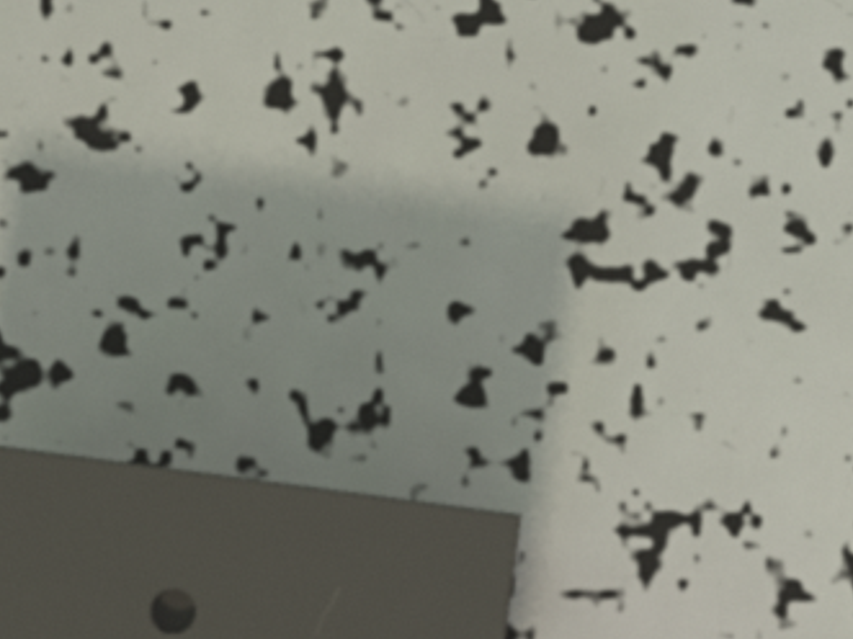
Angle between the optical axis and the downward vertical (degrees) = 7°
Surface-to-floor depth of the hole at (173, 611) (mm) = 5 mm
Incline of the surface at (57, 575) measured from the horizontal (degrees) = 0°
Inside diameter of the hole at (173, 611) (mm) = 7 mm
